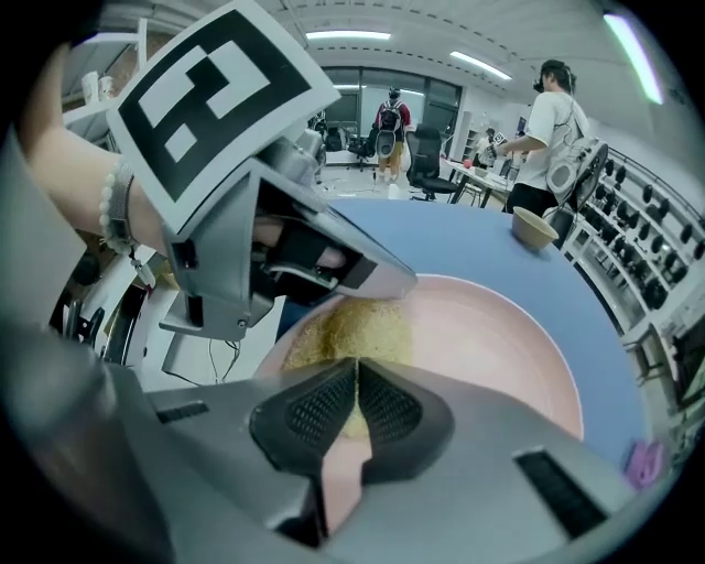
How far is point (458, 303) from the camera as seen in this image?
0.138 metres

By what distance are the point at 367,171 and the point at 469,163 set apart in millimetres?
2633

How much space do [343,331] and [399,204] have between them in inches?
11.55

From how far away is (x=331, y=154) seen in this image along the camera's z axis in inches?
130.80

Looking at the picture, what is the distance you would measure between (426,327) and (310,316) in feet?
0.324

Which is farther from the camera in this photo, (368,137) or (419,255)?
(368,137)

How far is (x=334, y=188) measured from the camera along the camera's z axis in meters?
2.506

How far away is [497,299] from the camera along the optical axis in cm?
12.4

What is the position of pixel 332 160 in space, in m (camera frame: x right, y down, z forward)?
(-0.623, -2.722, 3.385)

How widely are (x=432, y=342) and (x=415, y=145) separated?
2.284 m

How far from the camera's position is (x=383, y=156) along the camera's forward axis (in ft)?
8.152

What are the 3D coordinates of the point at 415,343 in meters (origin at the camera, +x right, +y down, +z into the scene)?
(0.048, 0.056, 0.129)

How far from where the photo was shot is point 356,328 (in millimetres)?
110

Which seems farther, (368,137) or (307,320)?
(368,137)

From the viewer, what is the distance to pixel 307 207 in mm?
69

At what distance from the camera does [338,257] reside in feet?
0.330

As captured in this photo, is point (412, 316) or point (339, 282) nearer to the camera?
point (339, 282)

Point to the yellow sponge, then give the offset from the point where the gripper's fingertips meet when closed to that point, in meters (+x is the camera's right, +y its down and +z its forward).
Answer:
[346,329], offset (-0.001, -0.016, 0.003)
